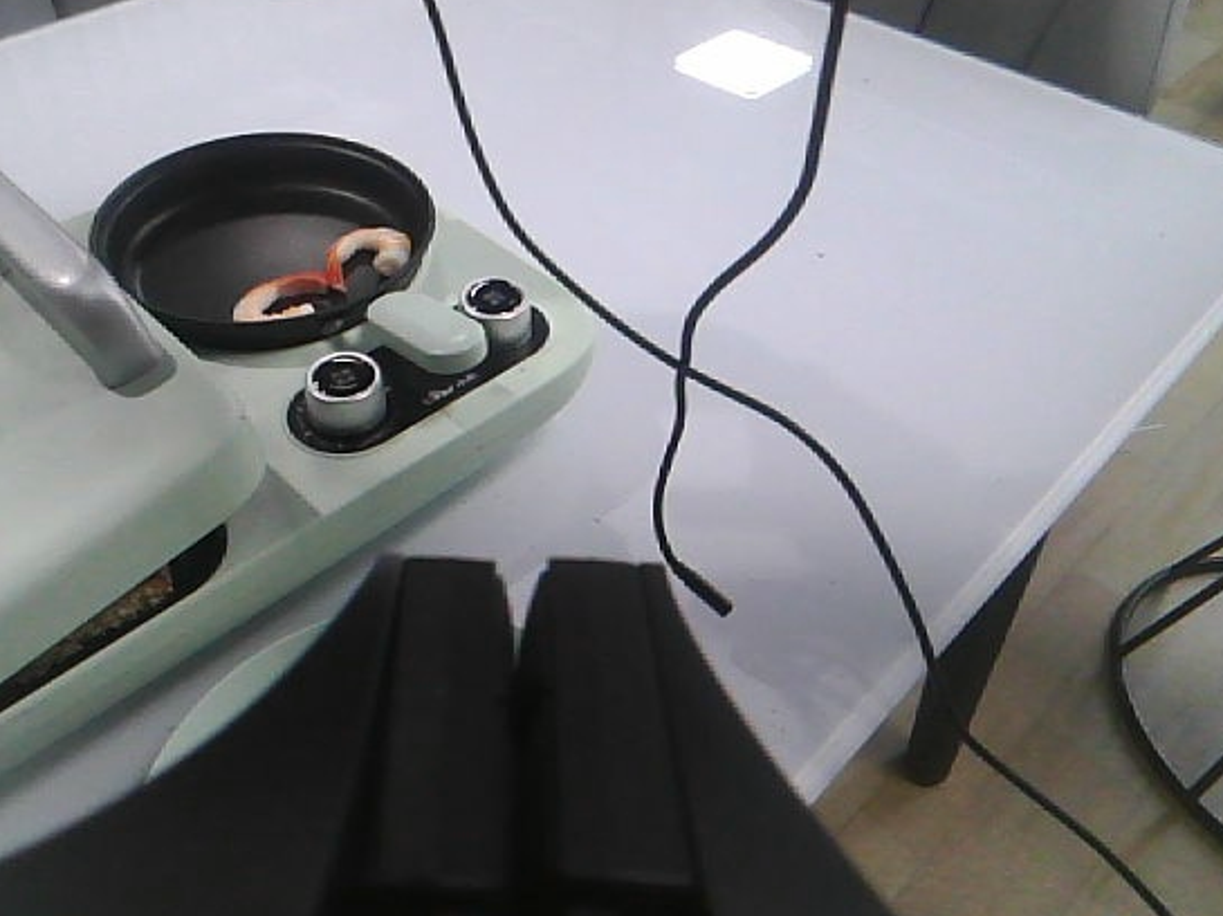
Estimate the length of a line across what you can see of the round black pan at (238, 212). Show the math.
True span ≈ 16.3 cm
Edge pixels: (90, 241), (429, 241)
Span in pixels = 429 − 90 = 339 px
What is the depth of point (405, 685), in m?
0.091
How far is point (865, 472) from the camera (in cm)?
53.3
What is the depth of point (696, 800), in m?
0.077
